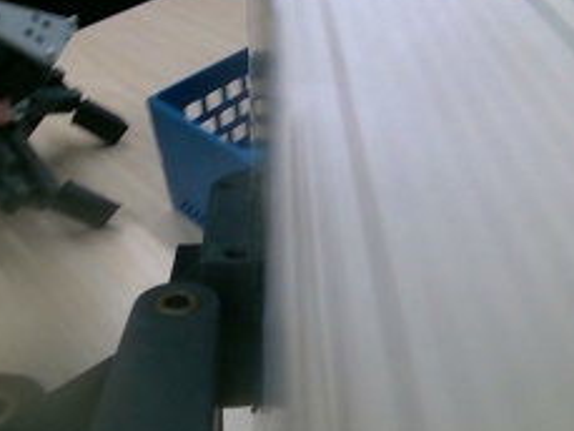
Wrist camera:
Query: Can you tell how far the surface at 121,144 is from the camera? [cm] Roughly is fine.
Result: 43
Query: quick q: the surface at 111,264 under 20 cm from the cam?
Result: No.
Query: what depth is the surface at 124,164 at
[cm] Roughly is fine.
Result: 41
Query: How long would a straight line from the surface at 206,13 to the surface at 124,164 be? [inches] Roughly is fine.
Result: 11
